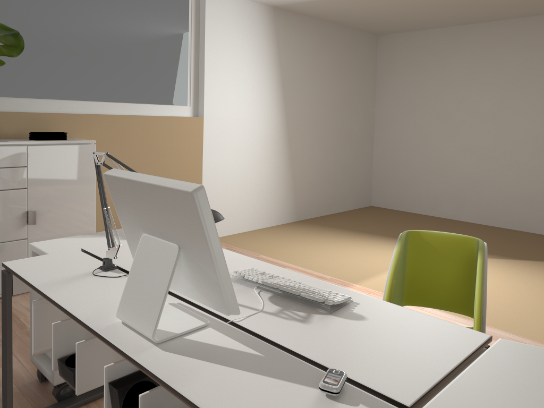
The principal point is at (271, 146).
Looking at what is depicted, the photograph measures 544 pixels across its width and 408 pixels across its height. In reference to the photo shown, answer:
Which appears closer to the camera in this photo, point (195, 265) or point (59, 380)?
point (195, 265)

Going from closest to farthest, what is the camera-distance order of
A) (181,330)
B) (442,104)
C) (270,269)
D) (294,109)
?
(181,330)
(270,269)
(294,109)
(442,104)

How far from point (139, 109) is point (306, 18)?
2603 mm

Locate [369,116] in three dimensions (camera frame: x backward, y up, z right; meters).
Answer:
(-7.12, 0.45, 1.48)

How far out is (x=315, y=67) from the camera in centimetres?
614

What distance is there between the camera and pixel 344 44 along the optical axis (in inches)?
259

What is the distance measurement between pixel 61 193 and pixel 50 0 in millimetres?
1598

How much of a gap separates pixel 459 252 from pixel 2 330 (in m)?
1.91

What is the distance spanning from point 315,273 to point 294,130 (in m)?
2.34

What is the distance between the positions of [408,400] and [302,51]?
5225 millimetres

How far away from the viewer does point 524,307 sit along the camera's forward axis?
3345mm

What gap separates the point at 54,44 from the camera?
3877 millimetres

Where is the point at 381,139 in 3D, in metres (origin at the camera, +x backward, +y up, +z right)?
(-7.16, 0.10, 1.68)

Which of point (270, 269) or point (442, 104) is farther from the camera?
point (442, 104)

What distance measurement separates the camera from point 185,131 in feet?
15.5

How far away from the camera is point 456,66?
6337 mm

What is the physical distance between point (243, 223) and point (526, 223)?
3.49m

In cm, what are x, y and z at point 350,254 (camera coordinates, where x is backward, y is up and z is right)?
(-459, -106, 77)

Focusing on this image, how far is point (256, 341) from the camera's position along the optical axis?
1.25 m

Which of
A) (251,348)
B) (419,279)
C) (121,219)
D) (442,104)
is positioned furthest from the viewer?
(442,104)

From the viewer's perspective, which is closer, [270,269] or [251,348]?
[251,348]

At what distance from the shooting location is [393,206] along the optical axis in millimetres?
7045

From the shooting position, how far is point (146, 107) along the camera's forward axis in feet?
14.8
